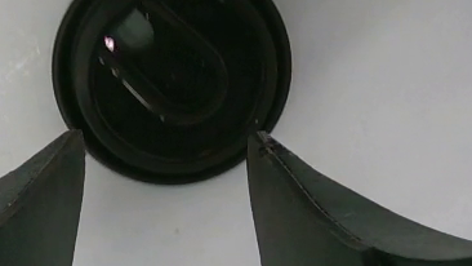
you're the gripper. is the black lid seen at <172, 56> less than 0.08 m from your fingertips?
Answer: yes
